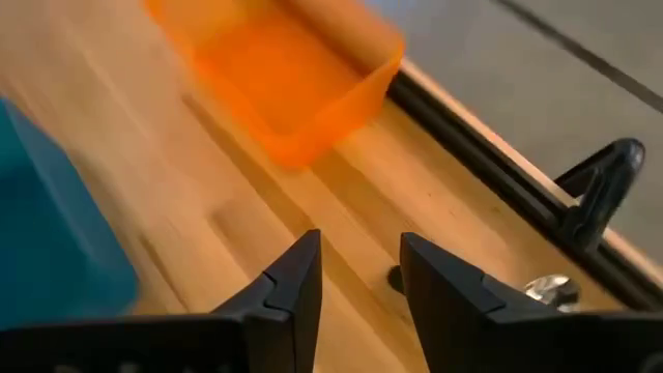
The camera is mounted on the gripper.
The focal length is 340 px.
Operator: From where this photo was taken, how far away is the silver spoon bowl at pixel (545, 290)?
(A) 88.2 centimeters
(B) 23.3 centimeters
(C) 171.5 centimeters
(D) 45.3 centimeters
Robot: B
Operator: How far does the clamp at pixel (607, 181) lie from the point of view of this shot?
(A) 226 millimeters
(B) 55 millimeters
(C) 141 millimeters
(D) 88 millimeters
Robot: A
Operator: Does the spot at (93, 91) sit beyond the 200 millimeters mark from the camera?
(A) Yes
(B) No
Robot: A
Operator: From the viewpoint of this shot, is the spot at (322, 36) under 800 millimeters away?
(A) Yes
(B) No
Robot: A
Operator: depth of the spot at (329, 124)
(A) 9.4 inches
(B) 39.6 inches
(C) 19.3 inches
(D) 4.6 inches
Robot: A
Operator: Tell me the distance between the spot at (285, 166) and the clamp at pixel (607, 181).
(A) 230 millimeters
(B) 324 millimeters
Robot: A
